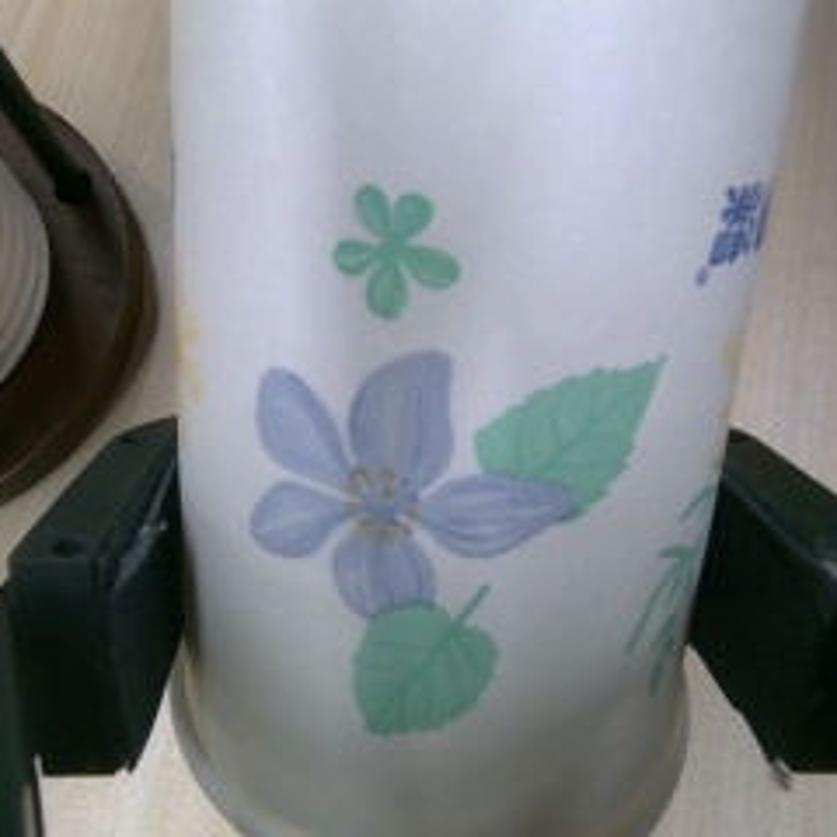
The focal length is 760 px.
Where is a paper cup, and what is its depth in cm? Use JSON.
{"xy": [479, 169], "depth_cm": 4.8}
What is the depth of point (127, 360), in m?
0.17
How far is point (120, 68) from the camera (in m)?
0.19
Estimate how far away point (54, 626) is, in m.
0.06
